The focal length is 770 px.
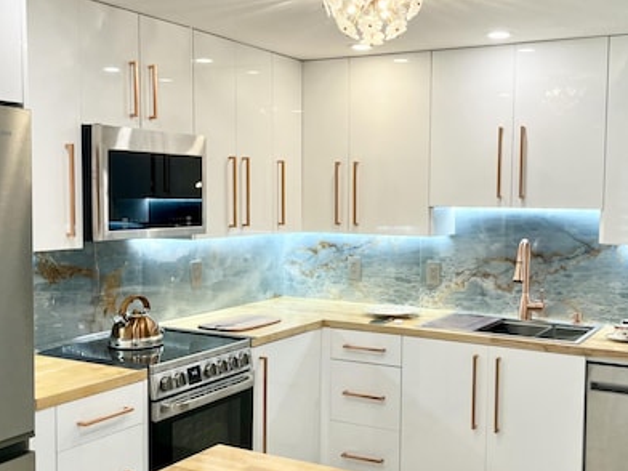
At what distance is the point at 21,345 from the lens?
7.52 feet

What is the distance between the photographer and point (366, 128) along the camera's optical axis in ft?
13.5

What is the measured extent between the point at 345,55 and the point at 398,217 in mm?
908

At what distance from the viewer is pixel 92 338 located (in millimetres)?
3403

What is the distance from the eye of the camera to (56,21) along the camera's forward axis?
2854 millimetres

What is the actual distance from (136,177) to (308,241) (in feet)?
5.66

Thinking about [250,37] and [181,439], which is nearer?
[181,439]

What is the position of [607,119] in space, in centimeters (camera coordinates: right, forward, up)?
(135, 346, 53)

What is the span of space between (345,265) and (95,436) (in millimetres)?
2207

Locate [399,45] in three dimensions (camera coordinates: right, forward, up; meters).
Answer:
(0.43, 3.81, 0.94)

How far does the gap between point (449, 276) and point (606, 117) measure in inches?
48.3

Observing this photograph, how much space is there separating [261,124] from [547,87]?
1.43m

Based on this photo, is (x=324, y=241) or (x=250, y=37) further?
(x=324, y=241)

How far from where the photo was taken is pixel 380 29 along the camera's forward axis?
2.60 m

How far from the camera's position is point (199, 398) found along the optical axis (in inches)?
120

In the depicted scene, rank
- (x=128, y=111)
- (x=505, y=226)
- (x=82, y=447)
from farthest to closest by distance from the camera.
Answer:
(x=505, y=226), (x=128, y=111), (x=82, y=447)

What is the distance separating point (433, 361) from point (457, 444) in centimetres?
40

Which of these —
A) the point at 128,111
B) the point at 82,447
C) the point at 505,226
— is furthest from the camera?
the point at 505,226

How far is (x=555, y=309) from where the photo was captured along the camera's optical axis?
3891mm

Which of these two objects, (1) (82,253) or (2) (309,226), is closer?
(1) (82,253)

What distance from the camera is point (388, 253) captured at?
14.5 ft

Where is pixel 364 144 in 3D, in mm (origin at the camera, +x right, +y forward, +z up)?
(272, 4118, 485)

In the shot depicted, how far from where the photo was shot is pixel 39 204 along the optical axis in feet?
9.16
